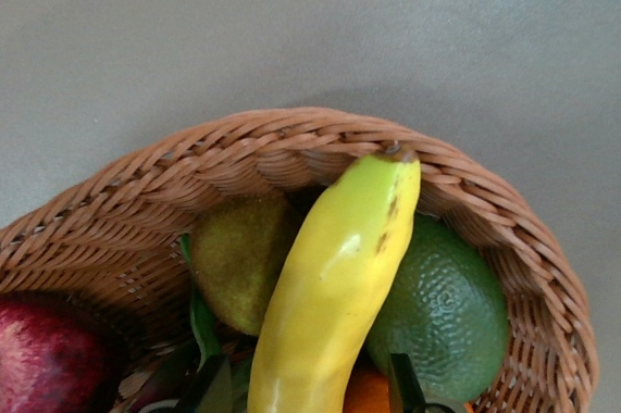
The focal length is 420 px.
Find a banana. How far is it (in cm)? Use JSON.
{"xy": [334, 295], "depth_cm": 14.4}
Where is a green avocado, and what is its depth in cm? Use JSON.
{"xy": [443, 304], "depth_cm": 16.1}
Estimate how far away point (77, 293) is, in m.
0.212
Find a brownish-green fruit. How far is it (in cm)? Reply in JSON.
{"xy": [243, 262], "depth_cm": 17.6}
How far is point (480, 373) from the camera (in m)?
0.167
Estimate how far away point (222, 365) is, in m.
0.147
